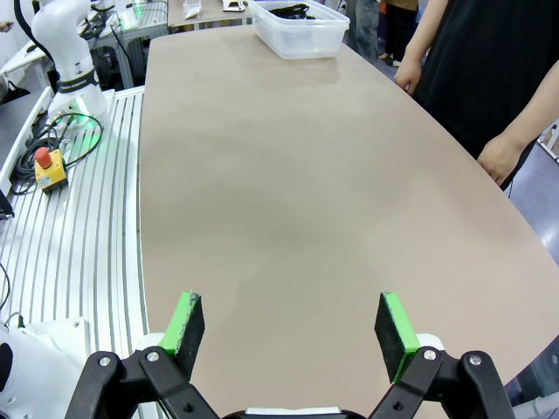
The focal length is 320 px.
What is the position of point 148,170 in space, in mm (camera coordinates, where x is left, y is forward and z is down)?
(211, 470, -75)

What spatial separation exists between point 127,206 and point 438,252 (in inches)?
22.98

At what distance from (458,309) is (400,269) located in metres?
0.093

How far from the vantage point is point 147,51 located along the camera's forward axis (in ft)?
6.588

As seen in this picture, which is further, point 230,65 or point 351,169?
point 230,65

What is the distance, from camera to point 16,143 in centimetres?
66.5

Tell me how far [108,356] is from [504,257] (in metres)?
0.495

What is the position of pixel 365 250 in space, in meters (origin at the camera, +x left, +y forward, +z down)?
(-0.109, 0.390, 0.043)

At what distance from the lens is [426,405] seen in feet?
0.866

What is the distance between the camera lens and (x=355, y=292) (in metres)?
0.352

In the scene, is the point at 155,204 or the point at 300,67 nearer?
the point at 155,204

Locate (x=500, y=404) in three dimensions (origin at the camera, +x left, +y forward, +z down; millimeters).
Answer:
(-61, 60, 52)

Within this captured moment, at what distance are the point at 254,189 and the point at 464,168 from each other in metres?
0.387

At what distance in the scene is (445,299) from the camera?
34.6cm

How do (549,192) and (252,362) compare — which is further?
(549,192)

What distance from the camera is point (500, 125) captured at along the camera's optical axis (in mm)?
595

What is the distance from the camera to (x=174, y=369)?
3.17 inches

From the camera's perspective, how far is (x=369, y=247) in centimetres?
39.3

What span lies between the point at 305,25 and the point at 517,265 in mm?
688

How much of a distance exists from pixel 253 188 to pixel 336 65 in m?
0.503

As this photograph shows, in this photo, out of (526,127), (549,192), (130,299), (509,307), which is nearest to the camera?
(509,307)

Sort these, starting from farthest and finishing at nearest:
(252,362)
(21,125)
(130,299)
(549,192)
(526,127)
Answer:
(549,192) → (21,125) → (526,127) → (130,299) → (252,362)

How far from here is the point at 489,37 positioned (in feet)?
1.664
